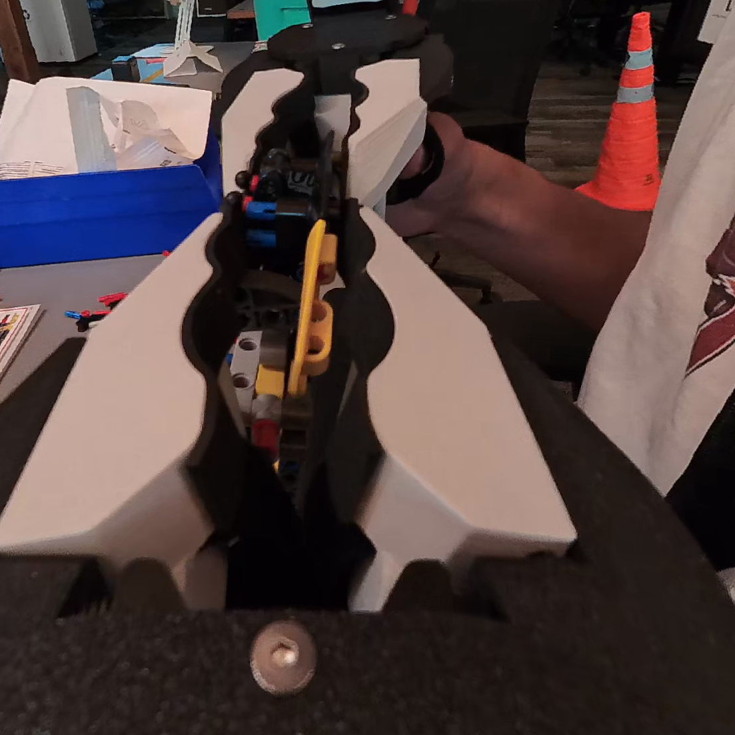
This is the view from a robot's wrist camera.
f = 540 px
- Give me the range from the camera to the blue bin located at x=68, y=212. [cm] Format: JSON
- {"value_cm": 48.5}
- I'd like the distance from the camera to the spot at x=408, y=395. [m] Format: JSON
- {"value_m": 0.087}
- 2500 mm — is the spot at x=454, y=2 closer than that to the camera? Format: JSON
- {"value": true}
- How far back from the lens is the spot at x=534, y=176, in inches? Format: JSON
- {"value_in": 13.9}
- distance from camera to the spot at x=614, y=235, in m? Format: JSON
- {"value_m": 0.380}
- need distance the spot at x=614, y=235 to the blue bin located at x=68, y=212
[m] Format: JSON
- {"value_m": 0.481}
